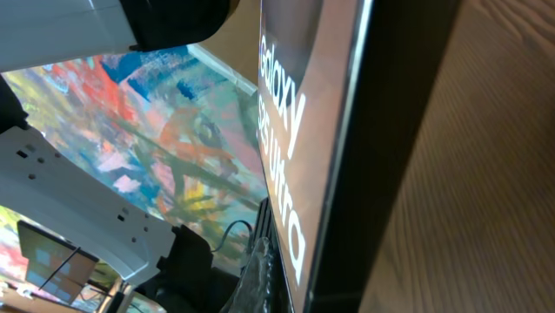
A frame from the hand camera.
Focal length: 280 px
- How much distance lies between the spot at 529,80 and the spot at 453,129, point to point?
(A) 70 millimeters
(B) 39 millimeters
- A
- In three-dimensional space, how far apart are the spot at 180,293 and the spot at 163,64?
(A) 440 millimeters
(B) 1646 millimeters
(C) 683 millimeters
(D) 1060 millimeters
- C
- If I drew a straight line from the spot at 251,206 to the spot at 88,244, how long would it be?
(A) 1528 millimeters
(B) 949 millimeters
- B
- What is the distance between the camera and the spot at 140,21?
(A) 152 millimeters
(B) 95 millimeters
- A
